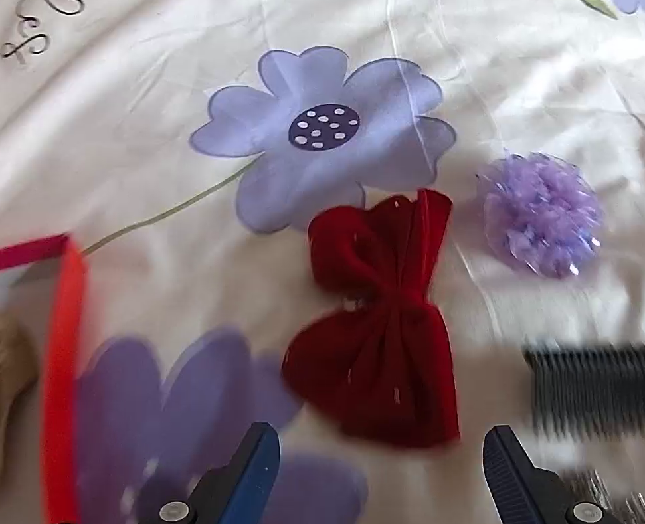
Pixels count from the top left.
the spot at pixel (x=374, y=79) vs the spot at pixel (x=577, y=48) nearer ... the spot at pixel (x=374, y=79)
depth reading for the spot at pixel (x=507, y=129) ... 0.25 meters
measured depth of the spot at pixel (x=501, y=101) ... 0.26 meters
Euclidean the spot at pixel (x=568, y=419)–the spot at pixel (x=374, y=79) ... 0.24 meters
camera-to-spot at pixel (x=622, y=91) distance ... 0.32 meters
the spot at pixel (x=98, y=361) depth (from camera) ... 0.16 meters
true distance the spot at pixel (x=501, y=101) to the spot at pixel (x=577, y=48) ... 0.19 meters
